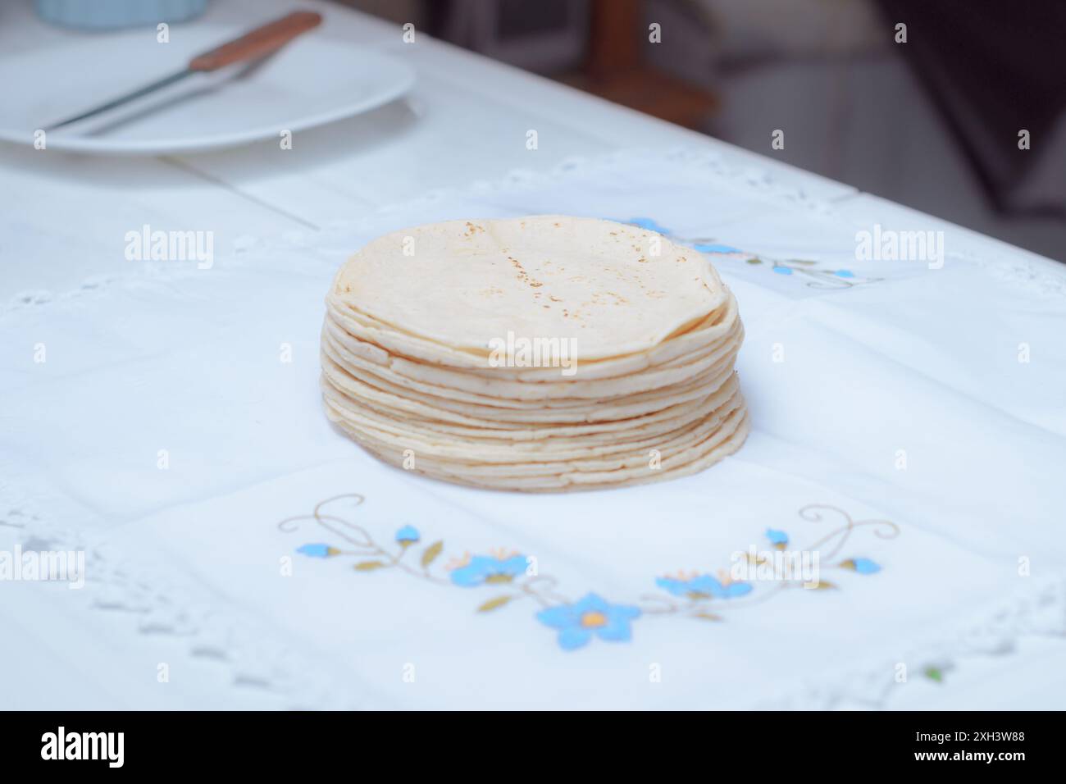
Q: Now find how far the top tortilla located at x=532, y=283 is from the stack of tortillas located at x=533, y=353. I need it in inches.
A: about 2.3 inches
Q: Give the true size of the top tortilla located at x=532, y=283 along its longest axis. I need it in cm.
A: about 13.7 centimetres
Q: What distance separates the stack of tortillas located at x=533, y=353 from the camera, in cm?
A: about 65.8 centimetres
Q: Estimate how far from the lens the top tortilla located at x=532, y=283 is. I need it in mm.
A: about 709 millimetres
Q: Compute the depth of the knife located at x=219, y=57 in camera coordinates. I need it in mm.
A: about 1052 millimetres
